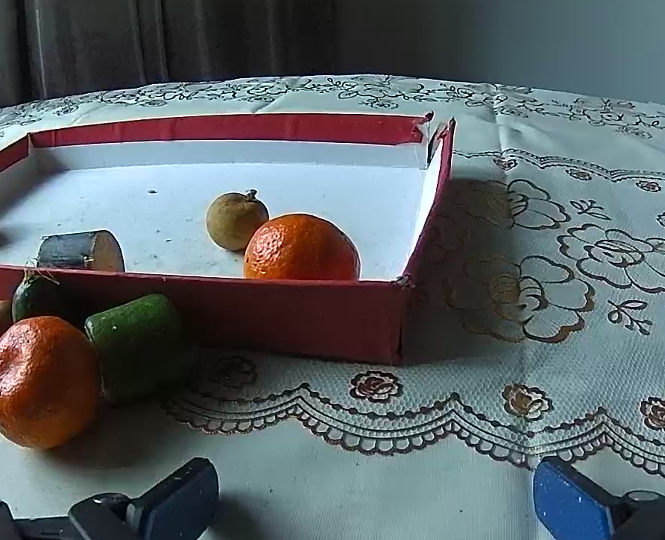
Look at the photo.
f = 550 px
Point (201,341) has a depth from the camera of 0.202 m.
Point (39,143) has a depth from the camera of 0.388 m.
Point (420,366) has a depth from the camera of 0.194 m.
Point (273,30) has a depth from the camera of 1.164 m.
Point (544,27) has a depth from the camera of 0.960 m.
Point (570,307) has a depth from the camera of 0.219 m.
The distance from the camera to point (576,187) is 0.332 m.
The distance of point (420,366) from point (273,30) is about 1.137 m.
